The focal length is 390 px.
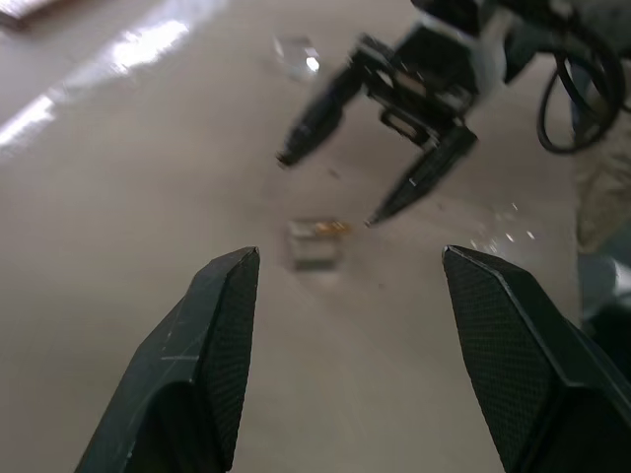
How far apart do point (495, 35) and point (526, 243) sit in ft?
0.40

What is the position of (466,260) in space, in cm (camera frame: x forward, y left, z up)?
(8.9, -3.5, -0.5)

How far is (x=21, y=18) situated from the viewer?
1.020 feet

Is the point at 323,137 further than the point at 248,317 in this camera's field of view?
Yes

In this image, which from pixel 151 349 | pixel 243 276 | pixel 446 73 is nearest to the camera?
pixel 151 349

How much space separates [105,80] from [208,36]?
0.312ft

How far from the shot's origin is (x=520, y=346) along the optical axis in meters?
0.07

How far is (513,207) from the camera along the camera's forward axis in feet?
0.83

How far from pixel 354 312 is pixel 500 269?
131 millimetres

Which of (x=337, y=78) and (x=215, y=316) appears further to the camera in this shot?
(x=337, y=78)

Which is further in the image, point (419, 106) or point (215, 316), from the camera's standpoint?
point (419, 106)

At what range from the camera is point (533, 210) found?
25.5cm

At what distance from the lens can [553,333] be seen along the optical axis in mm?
62

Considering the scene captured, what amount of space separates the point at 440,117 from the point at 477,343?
0.565 ft

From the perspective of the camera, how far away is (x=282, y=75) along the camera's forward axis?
1.006 ft

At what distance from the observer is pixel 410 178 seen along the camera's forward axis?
0.21 meters

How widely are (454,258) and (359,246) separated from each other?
127 millimetres

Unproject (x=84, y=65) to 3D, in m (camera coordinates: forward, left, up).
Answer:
(0.291, 0.174, 0.130)

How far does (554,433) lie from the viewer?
2.38 inches

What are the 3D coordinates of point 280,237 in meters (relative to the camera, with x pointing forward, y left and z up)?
(0.223, 0.019, -0.001)

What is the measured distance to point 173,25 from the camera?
336 millimetres

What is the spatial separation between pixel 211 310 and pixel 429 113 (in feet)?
0.65

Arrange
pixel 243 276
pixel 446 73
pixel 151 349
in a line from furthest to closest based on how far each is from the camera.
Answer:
pixel 446 73 > pixel 243 276 > pixel 151 349
